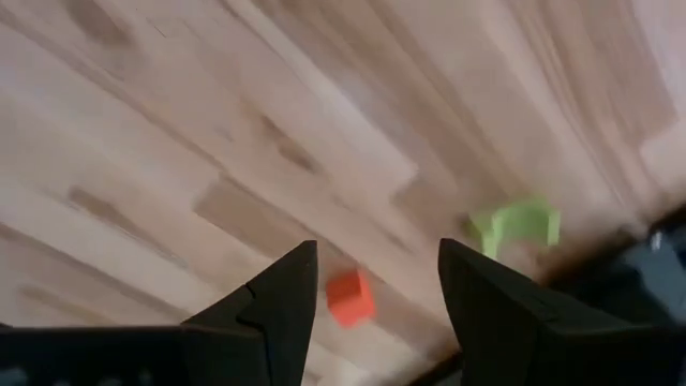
need width of the red cube
Answer in a sentence. Answer: The true width of the red cube is 34 mm.
For this image, determine the depth of the green block. Answer in a sentence. Answer: Measured from the camera, the green block is 289 mm away.
Checking: how far is the red cube located at x=351, y=297 from the green block located at x=517, y=224? Answer in a sentence. Answer: Measured in 3D, the distance from the red cube to the green block is 150 mm.
